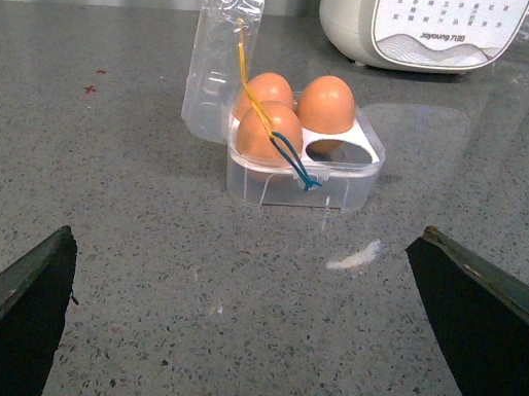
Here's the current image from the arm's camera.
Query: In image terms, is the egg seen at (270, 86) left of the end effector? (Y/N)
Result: N.
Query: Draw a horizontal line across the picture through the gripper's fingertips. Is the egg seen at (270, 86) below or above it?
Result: Above.
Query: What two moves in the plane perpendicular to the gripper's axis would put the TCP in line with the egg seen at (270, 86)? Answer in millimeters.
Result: Right 36mm and down 32mm.
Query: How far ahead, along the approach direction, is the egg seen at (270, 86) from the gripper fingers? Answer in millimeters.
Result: ~192mm.
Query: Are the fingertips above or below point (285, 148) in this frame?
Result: Below.
